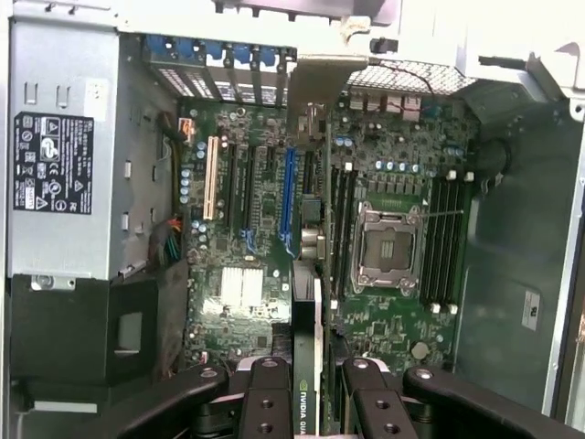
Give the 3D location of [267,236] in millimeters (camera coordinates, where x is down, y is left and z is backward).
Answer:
(14, 27, -393)

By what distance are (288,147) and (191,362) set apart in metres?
0.259

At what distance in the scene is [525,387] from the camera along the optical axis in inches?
11.45

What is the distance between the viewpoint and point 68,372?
246mm

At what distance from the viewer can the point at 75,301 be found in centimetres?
24.2

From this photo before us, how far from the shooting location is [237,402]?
95 mm

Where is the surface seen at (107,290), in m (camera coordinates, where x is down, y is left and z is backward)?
(0.045, 0.126, -0.243)

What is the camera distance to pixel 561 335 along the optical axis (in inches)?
10.37

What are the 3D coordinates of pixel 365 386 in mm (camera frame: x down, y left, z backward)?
(42, -19, -93)

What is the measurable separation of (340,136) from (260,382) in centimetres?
33.1

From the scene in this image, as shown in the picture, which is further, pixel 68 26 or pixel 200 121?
pixel 200 121

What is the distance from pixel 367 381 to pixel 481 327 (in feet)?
1.087

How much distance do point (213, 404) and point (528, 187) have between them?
0.324 meters

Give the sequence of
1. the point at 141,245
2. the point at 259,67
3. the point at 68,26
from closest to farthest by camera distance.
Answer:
1. the point at 68,26
2. the point at 259,67
3. the point at 141,245

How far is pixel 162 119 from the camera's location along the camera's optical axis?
1.038ft

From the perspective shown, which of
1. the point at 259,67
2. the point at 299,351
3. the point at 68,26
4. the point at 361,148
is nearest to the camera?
the point at 299,351

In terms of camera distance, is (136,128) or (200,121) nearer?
(136,128)

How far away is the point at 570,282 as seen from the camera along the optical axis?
26.0 cm

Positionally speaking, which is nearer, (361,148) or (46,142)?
(46,142)

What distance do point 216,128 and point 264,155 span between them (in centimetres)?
5.9

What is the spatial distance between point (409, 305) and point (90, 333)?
319mm

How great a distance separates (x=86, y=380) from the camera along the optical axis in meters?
0.247

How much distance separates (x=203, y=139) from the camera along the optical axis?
1.248 ft
